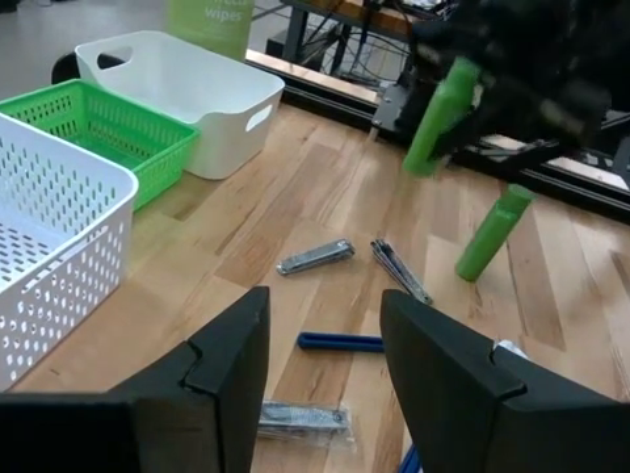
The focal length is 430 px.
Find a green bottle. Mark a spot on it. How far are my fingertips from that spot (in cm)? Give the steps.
Where the fingertips would meet: at (328, 314), depth ≈ 11.0 cm
Green bottle: at (498, 225), depth ≈ 37.5 cm
Forward = object depth − fingertip depth = 37.5 − 11.0 = 26.5 cm
Right of the fingertips ≈ 17.5 cm
Down from the fingertips ≈ -3.2 cm
Straight-line distance = √(forward² + right² + down²) = √(26.5² + 17.5² + (-3.2)²) = 31.9 cm
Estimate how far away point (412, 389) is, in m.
0.086
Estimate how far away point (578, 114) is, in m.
0.317
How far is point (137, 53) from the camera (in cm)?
50.8
